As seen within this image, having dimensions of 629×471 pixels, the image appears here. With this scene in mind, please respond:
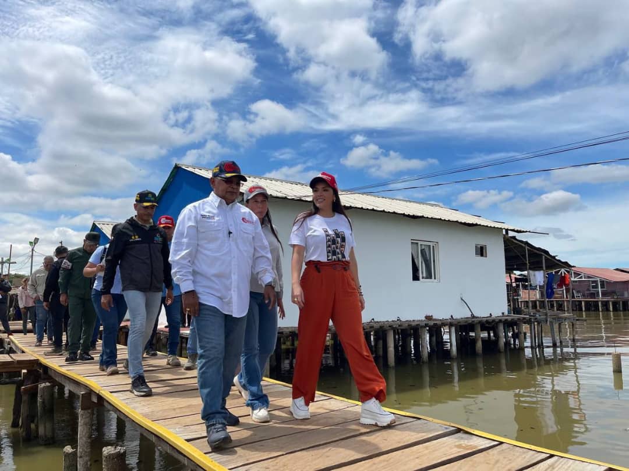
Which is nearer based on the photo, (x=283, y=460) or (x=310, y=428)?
(x=283, y=460)

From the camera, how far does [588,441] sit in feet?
21.4

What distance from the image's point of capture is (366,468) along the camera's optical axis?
2.79m

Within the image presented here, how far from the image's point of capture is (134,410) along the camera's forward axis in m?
3.95

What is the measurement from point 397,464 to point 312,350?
104cm

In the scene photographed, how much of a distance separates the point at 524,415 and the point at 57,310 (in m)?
7.74

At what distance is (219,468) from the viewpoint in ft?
8.94

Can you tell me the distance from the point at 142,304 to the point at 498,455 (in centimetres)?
330

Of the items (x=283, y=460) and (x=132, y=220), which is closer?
(x=283, y=460)

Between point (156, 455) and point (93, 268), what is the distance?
7.99 feet

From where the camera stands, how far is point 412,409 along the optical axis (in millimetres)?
8656

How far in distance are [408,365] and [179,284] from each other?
11990 mm

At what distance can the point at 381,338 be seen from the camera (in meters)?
14.5

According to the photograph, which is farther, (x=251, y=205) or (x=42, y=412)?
(x=42, y=412)

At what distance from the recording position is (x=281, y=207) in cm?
1128

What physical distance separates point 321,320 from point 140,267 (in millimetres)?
2048

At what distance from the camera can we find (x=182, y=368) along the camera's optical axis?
20.3ft

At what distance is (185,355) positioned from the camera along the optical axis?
1349cm

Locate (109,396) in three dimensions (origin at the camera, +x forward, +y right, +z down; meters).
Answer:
(4.41, -1.85, 1.45)

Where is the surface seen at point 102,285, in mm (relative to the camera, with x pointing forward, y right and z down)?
(4734, -2049, 488)

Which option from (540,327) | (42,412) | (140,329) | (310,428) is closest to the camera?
(310,428)

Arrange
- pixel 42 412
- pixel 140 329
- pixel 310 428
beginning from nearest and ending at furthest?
pixel 310 428, pixel 140 329, pixel 42 412

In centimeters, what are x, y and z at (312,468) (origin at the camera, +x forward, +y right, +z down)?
(278, -1, 133)
